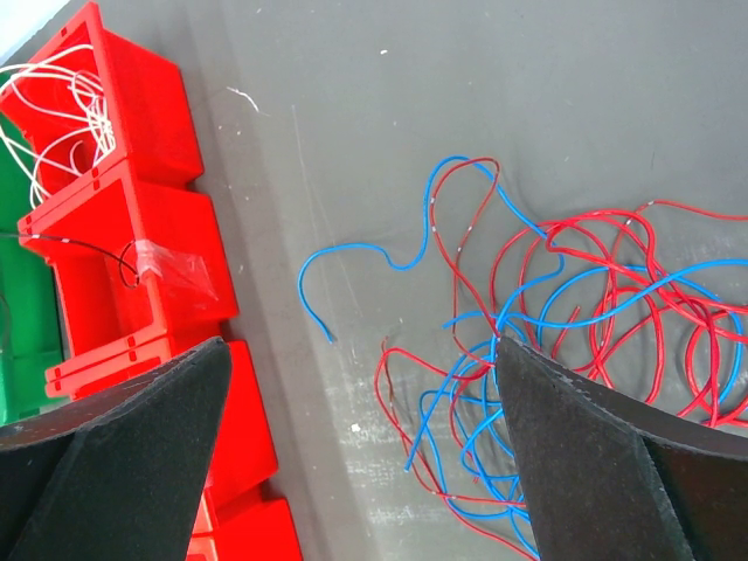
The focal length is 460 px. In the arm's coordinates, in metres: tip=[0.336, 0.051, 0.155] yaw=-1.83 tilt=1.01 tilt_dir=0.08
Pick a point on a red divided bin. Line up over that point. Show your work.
Red divided bin: at (149, 116)
Going straight down, the gripper lands at: (476, 330)
Offset right in the picture ≈ -0.229 m
Offset up in the picture ≈ 0.155 m
Picture right, in the arm's axes = (cos(yaw), sin(yaw)) = (cos(-1.83), sin(-1.83)) = (-0.256, -0.967)
Picture up, in the arm's axes = (-sin(yaw), cos(yaw)) = (0.967, -0.256)
Move = offset right * picture right + offset up * picture up = -0.229 * (-0.256, -0.967) + 0.155 * (0.967, -0.256) = (0.209, 0.182) m
Target = tip + move = (0.336, 0.051) + (0.209, 0.182) = (0.545, 0.233) m
Length of the move = sqrt(0.209^2 + 0.182^2) = 0.277 m
Lined up already (within 0.02 m)? 0.277 >= 0.02, so no
